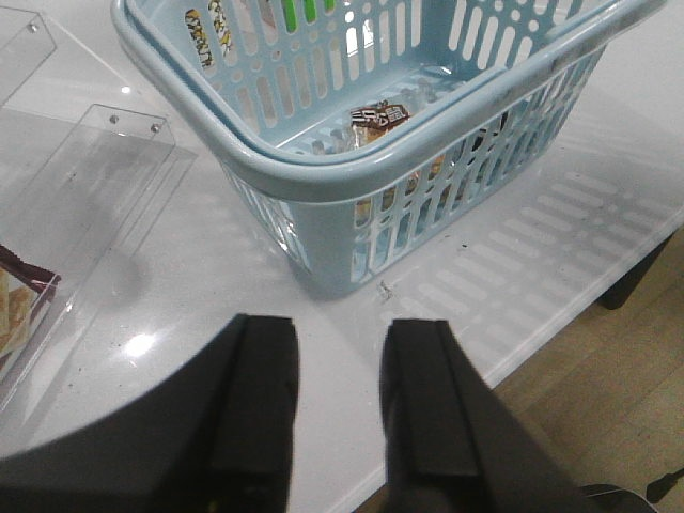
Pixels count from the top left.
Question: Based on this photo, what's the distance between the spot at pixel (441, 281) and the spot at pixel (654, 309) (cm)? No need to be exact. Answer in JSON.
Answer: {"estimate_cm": 107}

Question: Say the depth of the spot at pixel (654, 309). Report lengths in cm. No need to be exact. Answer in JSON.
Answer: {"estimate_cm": 124}

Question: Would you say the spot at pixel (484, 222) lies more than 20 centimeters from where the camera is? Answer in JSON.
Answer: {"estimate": true}

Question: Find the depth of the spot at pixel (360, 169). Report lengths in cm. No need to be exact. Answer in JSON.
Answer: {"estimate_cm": 24}

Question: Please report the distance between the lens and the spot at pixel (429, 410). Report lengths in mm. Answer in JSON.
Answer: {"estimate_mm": 82}

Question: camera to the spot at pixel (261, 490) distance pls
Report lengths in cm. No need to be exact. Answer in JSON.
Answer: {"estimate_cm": 7}

